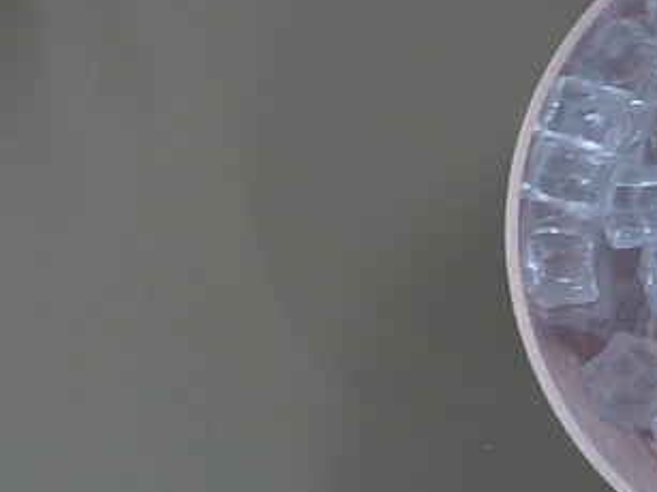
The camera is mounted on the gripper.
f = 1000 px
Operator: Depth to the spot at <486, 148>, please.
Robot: 383 mm
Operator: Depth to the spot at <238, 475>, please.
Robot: 387 mm
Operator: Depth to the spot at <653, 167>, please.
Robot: 318 mm
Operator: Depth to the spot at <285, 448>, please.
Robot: 386 mm
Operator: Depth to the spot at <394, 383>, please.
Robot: 385 mm
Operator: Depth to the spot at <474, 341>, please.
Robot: 384 mm
